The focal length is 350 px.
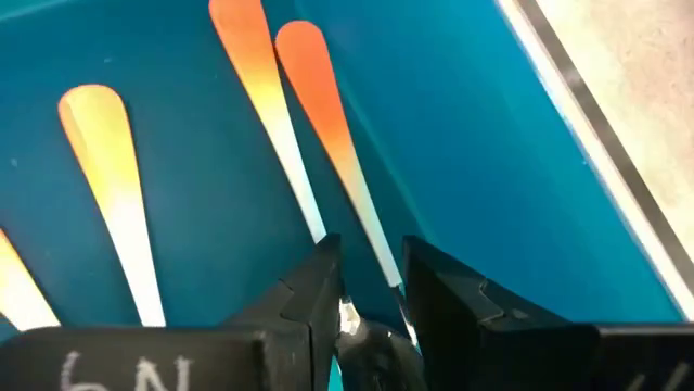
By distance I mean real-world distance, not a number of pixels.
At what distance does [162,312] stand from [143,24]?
9.3 centimetres

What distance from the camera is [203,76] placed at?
0.117 meters

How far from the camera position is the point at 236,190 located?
0.114 metres

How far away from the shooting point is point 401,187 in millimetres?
124

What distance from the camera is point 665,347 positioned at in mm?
35

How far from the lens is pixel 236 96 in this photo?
11.8 cm

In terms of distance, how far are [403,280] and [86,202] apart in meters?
0.102

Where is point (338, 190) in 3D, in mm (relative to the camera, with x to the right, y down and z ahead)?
(-2, -1, 120)

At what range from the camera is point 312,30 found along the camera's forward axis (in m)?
0.126

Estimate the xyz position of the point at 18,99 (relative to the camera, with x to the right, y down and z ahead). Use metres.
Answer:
(-0.098, -0.028, 0.105)

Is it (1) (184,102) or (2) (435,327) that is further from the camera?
(1) (184,102)

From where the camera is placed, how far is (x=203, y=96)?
116mm

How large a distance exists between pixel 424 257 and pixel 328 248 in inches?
0.98

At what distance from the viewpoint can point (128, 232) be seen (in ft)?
0.344

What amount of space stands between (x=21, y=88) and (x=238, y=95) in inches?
2.50

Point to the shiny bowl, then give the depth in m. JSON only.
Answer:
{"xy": [363, 332], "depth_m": 0.108}

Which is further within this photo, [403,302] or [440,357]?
[403,302]
